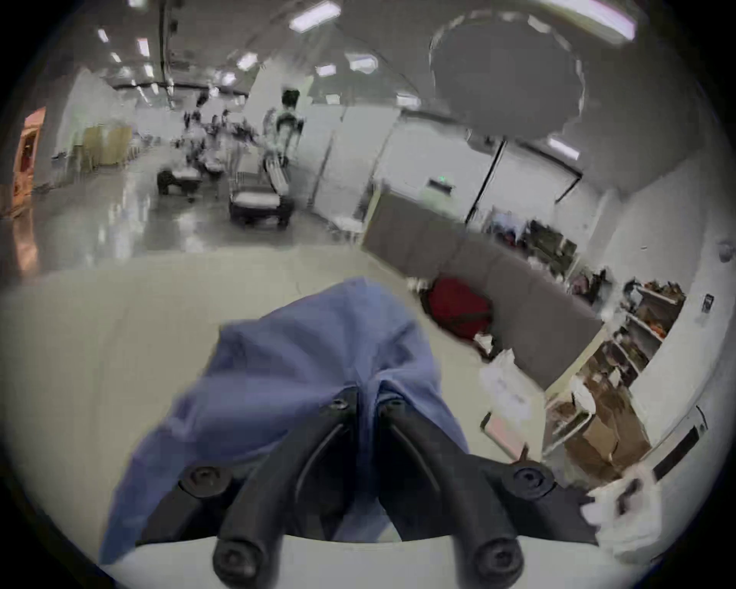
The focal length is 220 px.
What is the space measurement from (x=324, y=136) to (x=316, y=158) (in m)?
0.376

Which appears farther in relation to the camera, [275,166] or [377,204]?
[275,166]

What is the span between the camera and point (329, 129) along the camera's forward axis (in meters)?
2.609

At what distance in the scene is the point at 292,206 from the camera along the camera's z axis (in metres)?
2.160

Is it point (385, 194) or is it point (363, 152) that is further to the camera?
point (363, 152)

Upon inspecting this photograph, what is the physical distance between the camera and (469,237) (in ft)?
2.519

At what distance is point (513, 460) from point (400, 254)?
0.890 meters

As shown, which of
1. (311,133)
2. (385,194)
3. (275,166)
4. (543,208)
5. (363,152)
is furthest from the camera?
(543,208)

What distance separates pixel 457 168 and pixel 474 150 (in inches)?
31.72

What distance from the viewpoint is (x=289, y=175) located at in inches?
130.49

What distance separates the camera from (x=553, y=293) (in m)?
0.580

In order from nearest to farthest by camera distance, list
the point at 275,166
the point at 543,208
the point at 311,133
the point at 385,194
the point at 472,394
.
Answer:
1. the point at 472,394
2. the point at 385,194
3. the point at 275,166
4. the point at 311,133
5. the point at 543,208

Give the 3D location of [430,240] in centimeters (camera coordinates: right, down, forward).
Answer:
(26.1, -23.0, 87.8)

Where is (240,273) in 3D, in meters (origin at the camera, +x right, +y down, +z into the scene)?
(-0.382, -0.064, 0.581)

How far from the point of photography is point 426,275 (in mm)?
908

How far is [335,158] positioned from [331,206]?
708 mm

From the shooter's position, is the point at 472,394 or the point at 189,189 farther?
the point at 189,189

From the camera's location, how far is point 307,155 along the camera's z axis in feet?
9.748

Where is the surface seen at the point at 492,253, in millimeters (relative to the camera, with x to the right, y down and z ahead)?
(458, -156, 717)

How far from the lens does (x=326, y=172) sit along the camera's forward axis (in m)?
2.769

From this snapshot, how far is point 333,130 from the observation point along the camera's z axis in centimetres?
256.3

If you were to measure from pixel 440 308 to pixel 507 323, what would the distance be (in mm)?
269

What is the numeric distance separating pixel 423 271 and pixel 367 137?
228.5 centimetres
